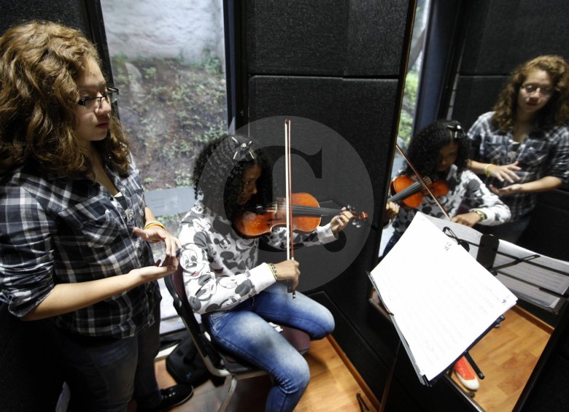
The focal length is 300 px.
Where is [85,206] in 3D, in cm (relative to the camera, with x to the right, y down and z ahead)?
(-53, 0, 80)

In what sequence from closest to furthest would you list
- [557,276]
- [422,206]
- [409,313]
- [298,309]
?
1. [557,276]
2. [409,313]
3. [422,206]
4. [298,309]

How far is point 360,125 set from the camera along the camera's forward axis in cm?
134

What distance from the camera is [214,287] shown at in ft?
3.36

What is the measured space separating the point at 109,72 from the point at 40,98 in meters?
0.65

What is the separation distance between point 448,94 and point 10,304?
1.33m

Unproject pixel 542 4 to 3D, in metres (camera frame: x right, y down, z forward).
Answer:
(0.60, -0.47, 0.70)

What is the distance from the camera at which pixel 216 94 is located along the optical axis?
146cm

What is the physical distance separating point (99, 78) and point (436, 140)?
3.38ft

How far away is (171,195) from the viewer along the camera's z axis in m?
1.54

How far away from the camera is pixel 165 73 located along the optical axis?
1381 millimetres

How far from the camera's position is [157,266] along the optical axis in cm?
90

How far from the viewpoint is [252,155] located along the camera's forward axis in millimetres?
1107

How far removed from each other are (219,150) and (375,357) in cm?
121

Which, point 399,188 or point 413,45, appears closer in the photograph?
point 413,45

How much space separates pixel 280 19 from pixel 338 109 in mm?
466

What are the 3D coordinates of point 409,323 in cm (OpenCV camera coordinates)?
(35, 33, 86)

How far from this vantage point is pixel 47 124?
703 mm

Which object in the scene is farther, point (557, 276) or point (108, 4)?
point (108, 4)

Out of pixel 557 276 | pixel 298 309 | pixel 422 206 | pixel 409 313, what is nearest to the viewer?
pixel 557 276

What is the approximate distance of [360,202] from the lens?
1.40 meters

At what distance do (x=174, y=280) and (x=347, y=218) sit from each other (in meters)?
0.75

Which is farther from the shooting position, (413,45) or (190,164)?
(190,164)
